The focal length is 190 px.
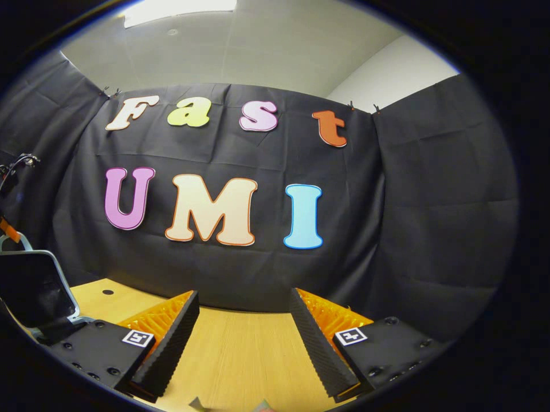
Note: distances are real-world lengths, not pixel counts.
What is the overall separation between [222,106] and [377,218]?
3.405 ft

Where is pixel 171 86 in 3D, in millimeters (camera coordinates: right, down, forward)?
(-584, -850, 762)

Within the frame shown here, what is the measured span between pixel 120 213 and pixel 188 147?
45.3 cm

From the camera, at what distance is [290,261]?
0.726 meters

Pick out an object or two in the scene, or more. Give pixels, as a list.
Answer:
- lid (28, 285)

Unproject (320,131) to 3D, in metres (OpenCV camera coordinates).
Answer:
(0.250, -0.434, 0.871)

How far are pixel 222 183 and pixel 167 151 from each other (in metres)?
0.311

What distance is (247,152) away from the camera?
2.536 feet

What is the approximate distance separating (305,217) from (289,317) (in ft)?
1.615

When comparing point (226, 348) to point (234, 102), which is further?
point (234, 102)

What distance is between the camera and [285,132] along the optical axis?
2.737ft

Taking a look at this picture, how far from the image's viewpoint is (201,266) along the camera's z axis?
646 mm

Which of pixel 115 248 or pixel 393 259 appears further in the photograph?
pixel 393 259

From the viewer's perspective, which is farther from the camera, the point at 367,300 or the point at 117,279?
the point at 367,300

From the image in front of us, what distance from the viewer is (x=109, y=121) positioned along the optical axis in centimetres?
62.1

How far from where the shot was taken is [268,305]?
680 millimetres

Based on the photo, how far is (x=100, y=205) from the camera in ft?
1.834

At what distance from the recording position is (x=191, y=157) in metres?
0.705
